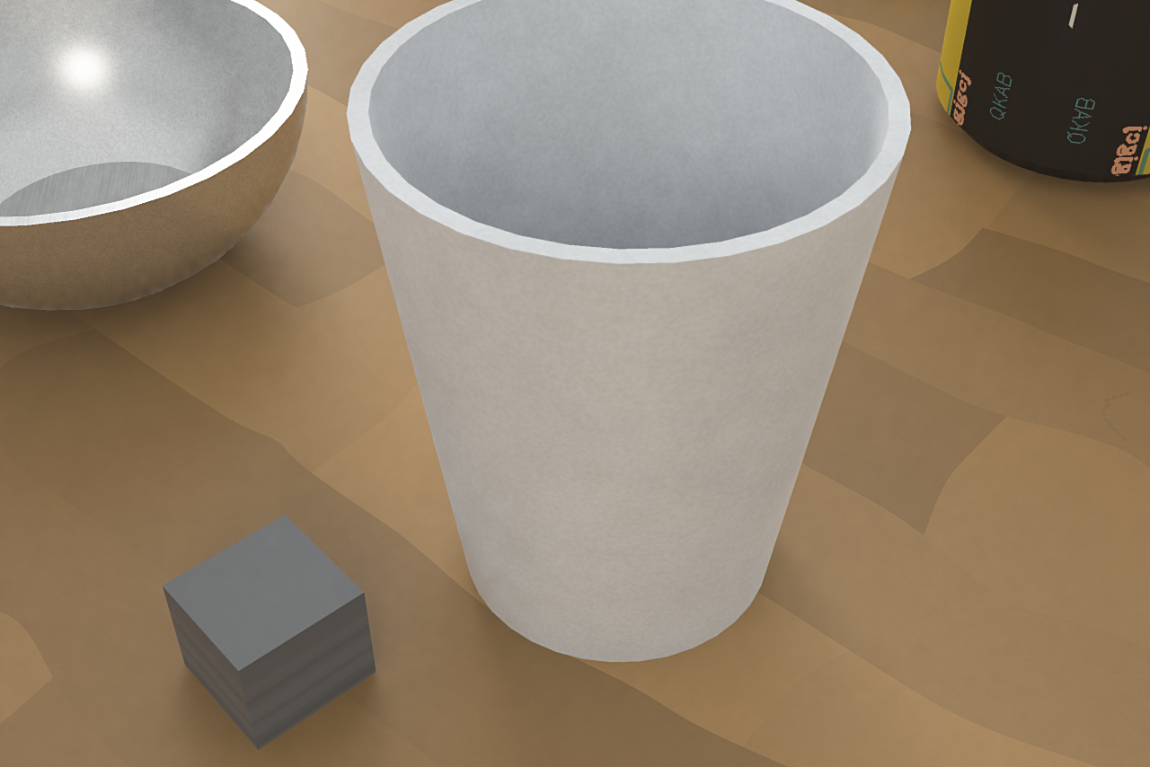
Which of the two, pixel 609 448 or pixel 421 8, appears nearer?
pixel 609 448

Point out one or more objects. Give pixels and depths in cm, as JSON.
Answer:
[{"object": "block", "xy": [271, 630], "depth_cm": 22.9}]

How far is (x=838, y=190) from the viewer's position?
8.94 inches

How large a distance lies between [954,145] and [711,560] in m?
0.181

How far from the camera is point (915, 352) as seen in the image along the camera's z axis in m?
0.311

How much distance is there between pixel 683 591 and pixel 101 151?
0.663ft

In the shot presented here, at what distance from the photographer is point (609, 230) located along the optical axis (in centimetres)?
26.2

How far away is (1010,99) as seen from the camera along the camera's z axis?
349 mm

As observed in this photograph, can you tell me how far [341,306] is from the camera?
1.059 feet

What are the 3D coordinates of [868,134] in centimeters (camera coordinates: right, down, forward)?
(4.3, -3.7, 21.5)

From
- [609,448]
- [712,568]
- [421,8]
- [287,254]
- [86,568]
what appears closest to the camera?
[609,448]

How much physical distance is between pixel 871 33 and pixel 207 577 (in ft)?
0.865

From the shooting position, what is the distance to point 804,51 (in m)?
0.229

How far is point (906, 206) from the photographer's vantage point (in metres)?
0.351

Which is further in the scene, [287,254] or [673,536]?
[287,254]

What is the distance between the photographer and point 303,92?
0.311 m

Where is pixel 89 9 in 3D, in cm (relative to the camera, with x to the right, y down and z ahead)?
(-11.7, -9.0, 35.3)

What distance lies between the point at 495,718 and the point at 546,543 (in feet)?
0.113
